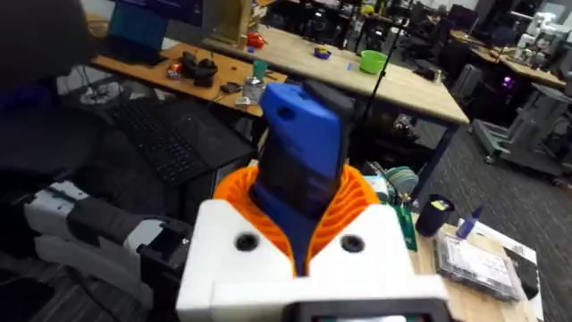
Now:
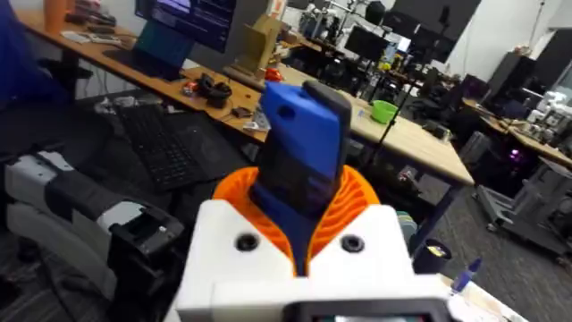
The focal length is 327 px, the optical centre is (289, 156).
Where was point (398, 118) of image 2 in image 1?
[388, 67]
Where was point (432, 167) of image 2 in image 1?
[426, 113]
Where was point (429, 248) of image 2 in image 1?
[432, 203]
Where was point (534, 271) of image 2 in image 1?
[532, 195]
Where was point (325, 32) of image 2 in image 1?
out of view
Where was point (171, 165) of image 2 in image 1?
[173, 160]
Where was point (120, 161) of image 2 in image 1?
[118, 151]
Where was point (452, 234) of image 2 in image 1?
[452, 172]
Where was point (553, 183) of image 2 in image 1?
[547, 108]
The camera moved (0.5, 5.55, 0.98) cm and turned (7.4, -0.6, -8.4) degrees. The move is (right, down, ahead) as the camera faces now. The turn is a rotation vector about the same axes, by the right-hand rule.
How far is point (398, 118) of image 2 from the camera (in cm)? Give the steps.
Match in image 1: (388, 67)
Lens distortion: small
Corrected for the turn = (388, 67) rotated by (-7.4, 0.6, 8.4) degrees = (398, 126)
Shift in y = 126 - 118 = 8 px, too small to triangulate
Estimated depth ≈ 293.2 cm
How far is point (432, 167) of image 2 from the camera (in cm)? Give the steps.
Match in image 1: (426, 113)
Lens distortion: small
Corrected for the turn = (426, 113) rotated by (-7.4, 0.6, 8.4) degrees = (431, 176)
Shift in y = 176 - 167 = 9 px, too small to triangulate
Estimated depth ≈ 215.8 cm
